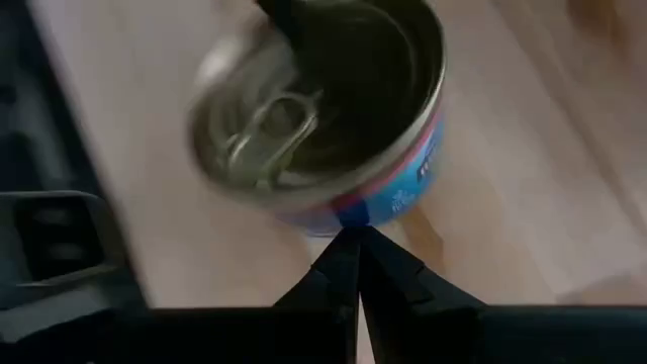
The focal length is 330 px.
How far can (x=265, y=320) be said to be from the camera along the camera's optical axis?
1.39 inches

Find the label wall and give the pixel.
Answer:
[348,214]

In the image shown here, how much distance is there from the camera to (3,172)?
0.157 metres

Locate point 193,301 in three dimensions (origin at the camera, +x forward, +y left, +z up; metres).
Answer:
(0.174, 0.072, -0.063)

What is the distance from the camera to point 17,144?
17.1cm

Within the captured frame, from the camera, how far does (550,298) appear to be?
138 millimetres

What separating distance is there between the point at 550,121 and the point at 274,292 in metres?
0.149

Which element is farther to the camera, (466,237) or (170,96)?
(170,96)

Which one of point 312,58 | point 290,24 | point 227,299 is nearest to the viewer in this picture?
point 290,24

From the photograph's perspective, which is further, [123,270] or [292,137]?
[123,270]

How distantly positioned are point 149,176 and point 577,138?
211 millimetres

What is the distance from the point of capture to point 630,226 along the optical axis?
0.434 ft

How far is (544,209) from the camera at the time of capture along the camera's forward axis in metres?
0.139

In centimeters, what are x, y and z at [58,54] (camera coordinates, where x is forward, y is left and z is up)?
(20.2, 16.7, 8.0)

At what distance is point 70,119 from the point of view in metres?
0.197

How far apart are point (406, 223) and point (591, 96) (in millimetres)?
94

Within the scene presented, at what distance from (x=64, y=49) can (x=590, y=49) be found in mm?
282

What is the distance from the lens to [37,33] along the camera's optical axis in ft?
0.675
